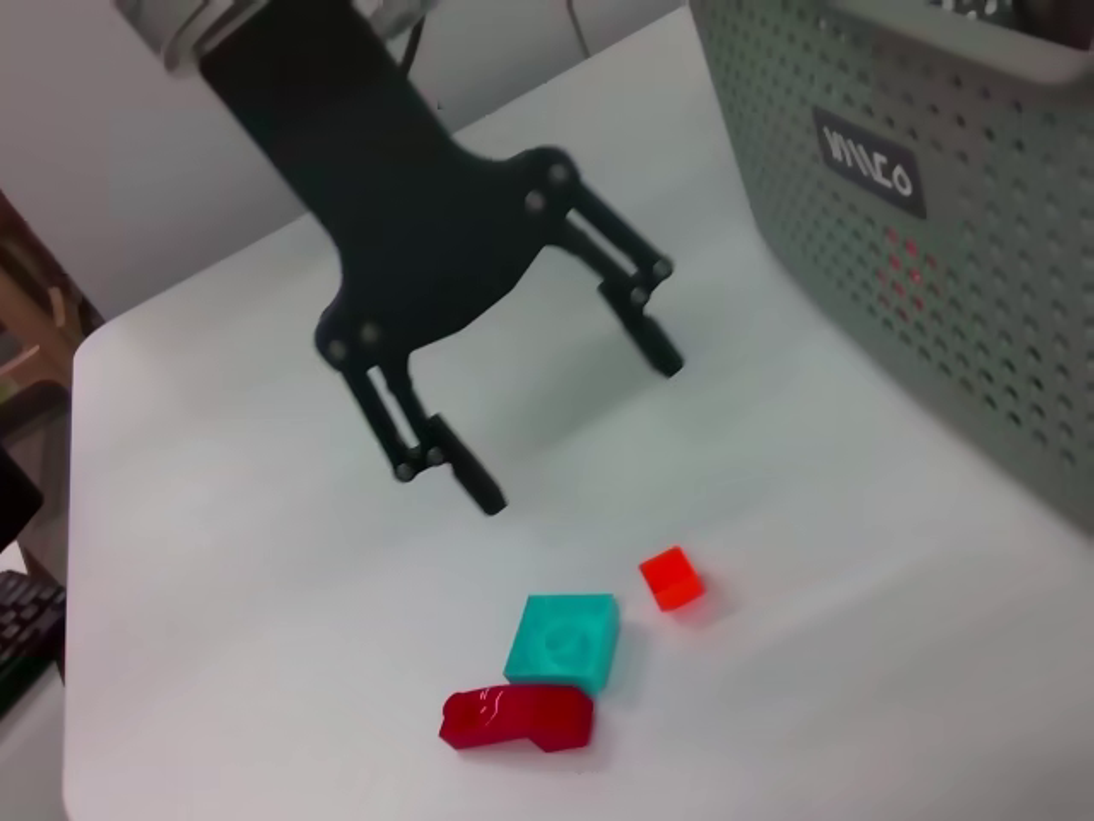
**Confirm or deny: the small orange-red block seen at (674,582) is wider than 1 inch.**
No.

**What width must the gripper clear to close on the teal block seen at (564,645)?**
1.3 inches.

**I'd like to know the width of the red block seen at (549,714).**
0.6 inches.

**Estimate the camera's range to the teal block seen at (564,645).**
13.0 inches.

